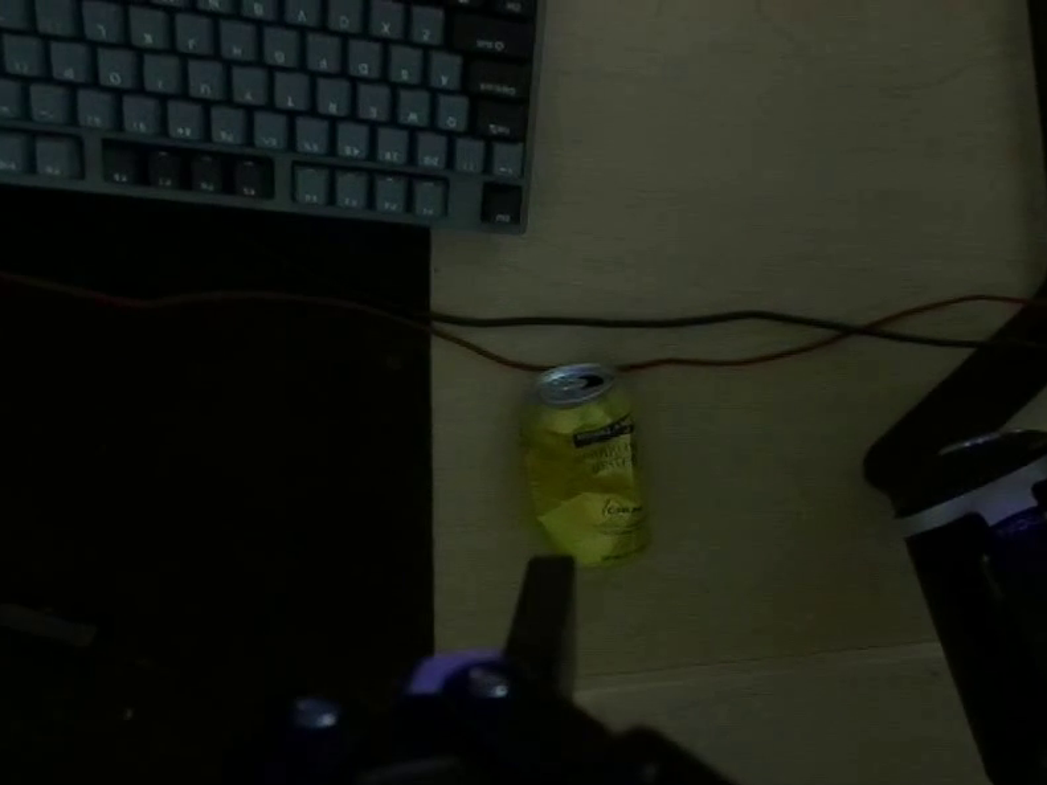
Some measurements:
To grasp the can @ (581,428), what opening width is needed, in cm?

around 7.0 centimeters

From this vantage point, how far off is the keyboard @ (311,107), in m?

around 0.491 meters

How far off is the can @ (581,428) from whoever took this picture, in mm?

around 562 millimeters

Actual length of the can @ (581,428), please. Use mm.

around 123 millimeters

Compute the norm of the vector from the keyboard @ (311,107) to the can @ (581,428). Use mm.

around 217 millimeters

